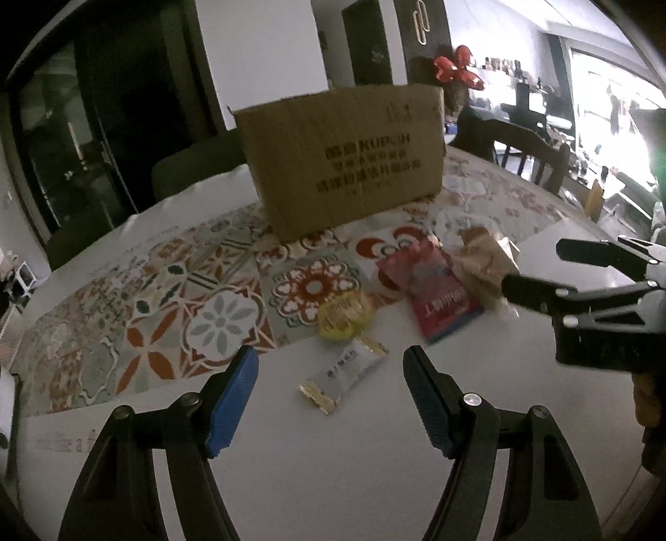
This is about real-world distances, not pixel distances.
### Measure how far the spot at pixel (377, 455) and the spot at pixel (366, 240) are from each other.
approx 7.9 inches

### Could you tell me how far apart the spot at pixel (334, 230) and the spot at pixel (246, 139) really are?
Around 5.4 inches.

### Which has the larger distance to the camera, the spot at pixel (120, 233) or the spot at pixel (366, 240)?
I'd go with the spot at pixel (120, 233).

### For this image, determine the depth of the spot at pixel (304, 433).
It's roughly 5.3 inches from the lens.

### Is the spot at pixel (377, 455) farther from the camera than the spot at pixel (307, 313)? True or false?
false

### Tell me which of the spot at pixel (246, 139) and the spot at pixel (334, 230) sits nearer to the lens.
Closer: the spot at pixel (246, 139)

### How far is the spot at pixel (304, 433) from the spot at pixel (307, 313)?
It's about 3.8 inches.

